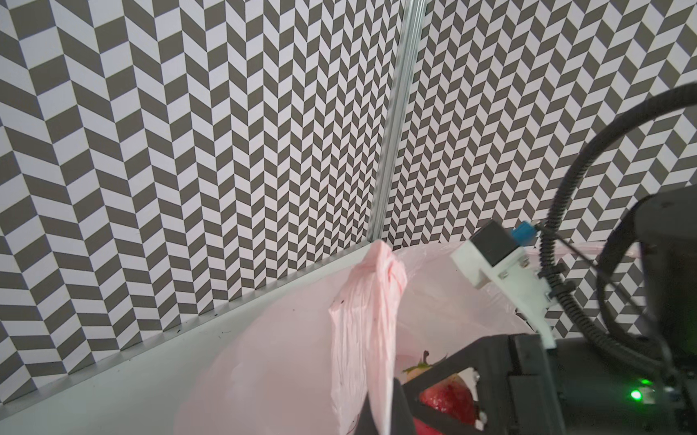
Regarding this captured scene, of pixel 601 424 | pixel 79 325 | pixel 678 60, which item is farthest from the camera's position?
pixel 678 60

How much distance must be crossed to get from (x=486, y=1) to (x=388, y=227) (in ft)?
1.613

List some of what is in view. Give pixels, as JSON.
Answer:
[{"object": "strawberry", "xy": [450, 396]}]

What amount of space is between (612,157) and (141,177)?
69.9 centimetres

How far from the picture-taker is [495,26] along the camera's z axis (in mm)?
496

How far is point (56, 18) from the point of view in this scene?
26.1cm

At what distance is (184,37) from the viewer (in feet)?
1.071

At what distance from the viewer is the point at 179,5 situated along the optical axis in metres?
0.314

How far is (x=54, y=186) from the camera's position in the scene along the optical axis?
0.960 feet

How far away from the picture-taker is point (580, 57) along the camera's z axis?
43.5 cm

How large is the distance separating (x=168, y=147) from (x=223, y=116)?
76 mm

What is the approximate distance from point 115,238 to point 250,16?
0.299 meters

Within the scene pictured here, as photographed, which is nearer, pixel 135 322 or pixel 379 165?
pixel 135 322

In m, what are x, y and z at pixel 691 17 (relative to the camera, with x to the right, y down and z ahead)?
(0.480, -0.265, 0.356)

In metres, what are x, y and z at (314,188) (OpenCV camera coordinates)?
(-0.063, -0.051, 0.553)

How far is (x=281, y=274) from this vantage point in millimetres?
561

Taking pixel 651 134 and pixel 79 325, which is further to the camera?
pixel 651 134

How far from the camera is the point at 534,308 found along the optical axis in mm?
172
